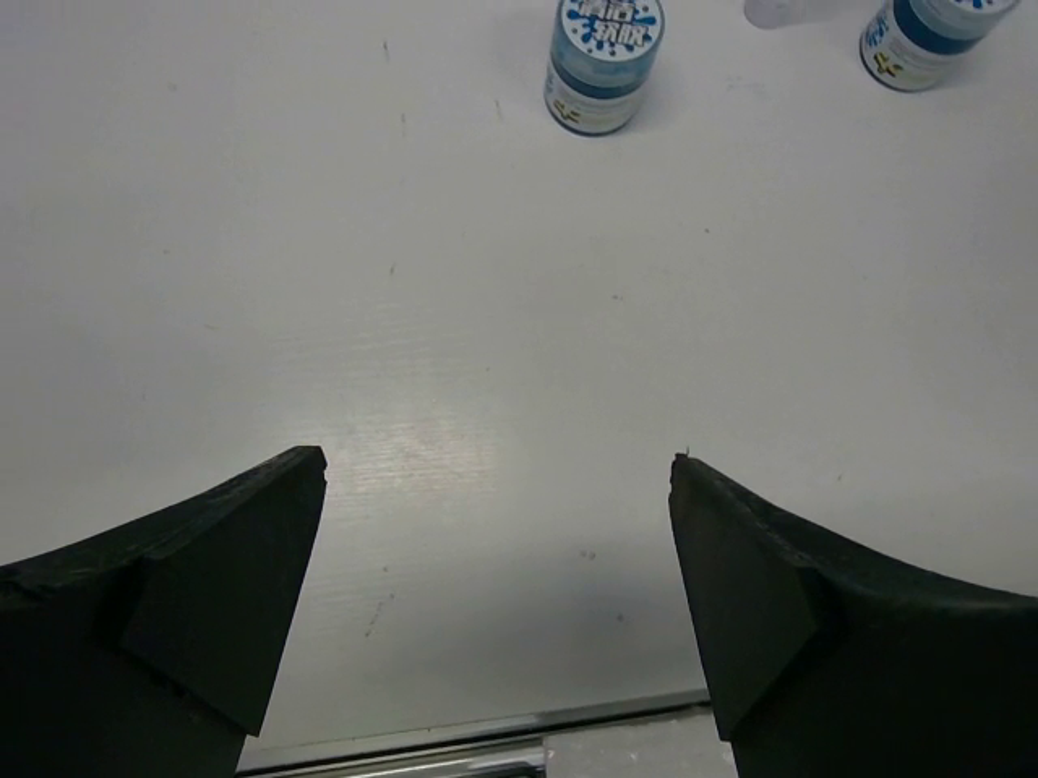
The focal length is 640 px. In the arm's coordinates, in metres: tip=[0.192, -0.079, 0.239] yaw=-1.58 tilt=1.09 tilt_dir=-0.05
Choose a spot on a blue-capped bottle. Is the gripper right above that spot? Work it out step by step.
Blue-capped bottle: at (607, 39)
Spot straight below the gripper: (480, 503)
Error right in the picture ~ 0.067 m
Error up in the picture ~ 0.258 m
Picture right, in the arm's axes = (cos(yaw), sin(yaw)) = (cos(-1.58), sin(-1.58)) = (-0.009, -1.000)
Picture up, in the arm's axes = (-sin(yaw), cos(yaw)) = (1.000, -0.009)
Move = error right * picture right + error up * picture up = 0.067 * (-0.009, -1.000) + 0.258 * (1.000, -0.009) = (0.257, -0.069) m
Target = tip + move = (0.192, -0.079) + (0.257, -0.069) = (0.449, -0.148) m
Length of the move = sqrt(0.257**2 + (-0.069)**2) = 0.266 m
Lined up (within 0.02 m)? 0.266 >= 0.02, so no
